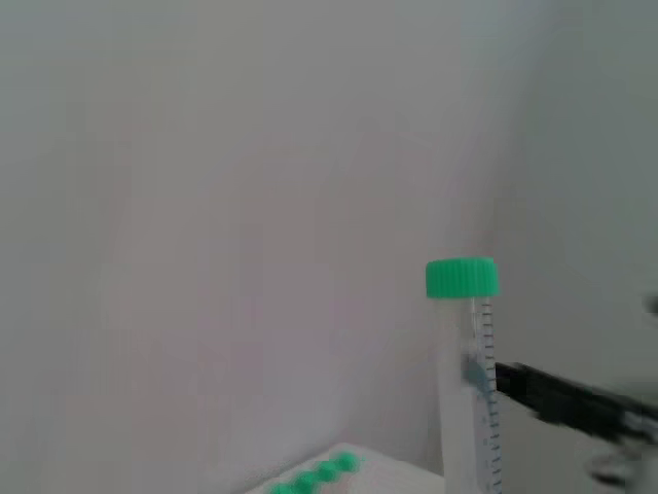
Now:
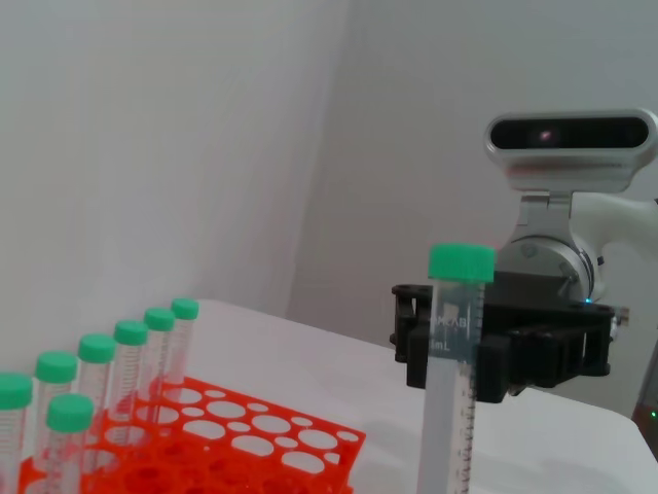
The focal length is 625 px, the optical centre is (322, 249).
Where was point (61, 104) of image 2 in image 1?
[262, 281]
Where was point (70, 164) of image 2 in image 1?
[263, 327]
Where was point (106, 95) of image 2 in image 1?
[294, 271]
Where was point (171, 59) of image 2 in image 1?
[344, 239]
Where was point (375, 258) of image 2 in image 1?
[519, 415]
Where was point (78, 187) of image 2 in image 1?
[266, 346]
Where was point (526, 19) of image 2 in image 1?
out of view
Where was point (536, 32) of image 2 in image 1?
out of view
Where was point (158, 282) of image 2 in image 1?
[317, 428]
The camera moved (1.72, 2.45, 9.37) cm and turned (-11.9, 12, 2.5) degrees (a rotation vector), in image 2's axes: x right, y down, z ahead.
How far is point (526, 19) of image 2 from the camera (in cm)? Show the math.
Match in image 1: out of view, so can't triangulate
Depth by eye: about 97.2 cm
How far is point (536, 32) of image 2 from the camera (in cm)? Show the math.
Match in image 1: out of view, so can't triangulate
Depth by eye: about 97.2 cm
